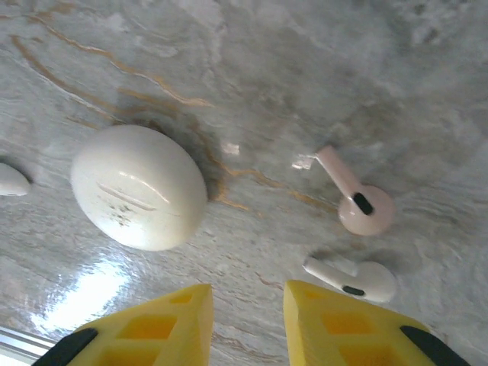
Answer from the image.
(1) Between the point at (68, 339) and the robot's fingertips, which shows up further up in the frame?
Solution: The robot's fingertips.
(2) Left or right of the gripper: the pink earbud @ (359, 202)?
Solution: Right.
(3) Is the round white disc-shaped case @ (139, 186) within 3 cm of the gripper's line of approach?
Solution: No.
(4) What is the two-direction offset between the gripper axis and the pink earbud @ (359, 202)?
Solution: Right: 3.6 cm; up: 2.5 cm.
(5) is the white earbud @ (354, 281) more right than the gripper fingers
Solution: Yes.
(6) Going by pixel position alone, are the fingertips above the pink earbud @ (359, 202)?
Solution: No.
